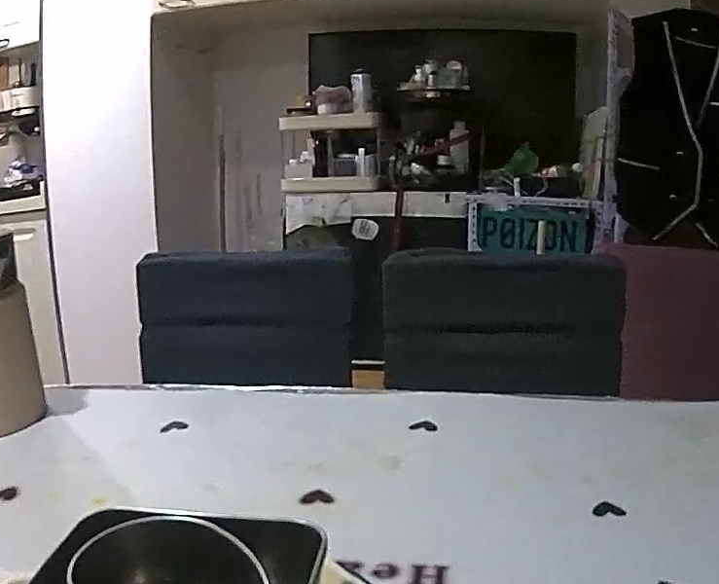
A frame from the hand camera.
Q1. Tell me the distance from the viewpoint to the surface at (39,148).
A1. roughly 2.56 metres

Q2. What distance is the surface at (701,316) from the camera at?
A2. roughly 1.81 metres

Q3. Can you tell if the surface at (600,503) is more than 1 metre away from the camera? Return a boolean.
A3. false

Q4. In this image, is the surface at (150,74) over 3.5 metres away from the camera? Return a boolean.
A4. false

